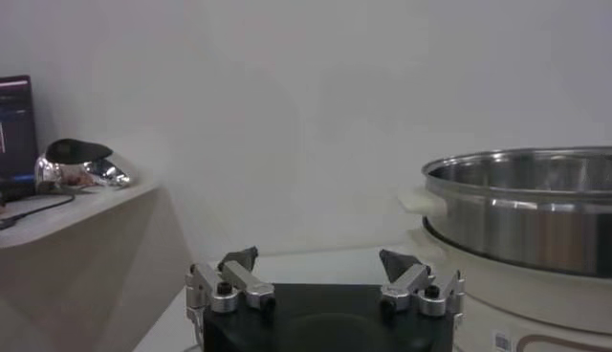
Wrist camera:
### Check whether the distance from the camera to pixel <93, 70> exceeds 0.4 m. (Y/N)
Y

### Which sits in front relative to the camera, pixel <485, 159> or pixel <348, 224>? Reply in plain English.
In this photo, of pixel <485, 159> and pixel <348, 224>, the one closer to the camera is pixel <485, 159>.

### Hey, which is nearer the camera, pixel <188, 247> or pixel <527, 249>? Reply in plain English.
Looking at pixel <188, 247> and pixel <527, 249>, what sits nearer the lens is pixel <527, 249>.

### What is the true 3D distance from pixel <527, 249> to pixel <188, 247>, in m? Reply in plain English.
The Euclidean distance from pixel <527, 249> to pixel <188, 247> measures 0.676 m.

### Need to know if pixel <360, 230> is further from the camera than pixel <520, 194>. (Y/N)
Y

